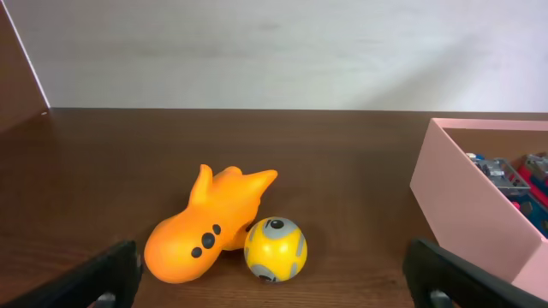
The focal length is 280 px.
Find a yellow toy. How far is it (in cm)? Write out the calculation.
Pixel: (275, 247)
Endpoints: (275, 217), (275, 281)
Span in the image = 281 - 217 = 64 px
True span ~ 5.6 cm
Depth = focal length * true span / span in the image = 280 * 5.6 / 64 = 24.5 cm
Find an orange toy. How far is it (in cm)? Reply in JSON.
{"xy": [189, 239], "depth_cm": 23.5}
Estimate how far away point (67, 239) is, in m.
0.308
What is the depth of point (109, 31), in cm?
54.4
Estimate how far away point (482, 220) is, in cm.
23.3
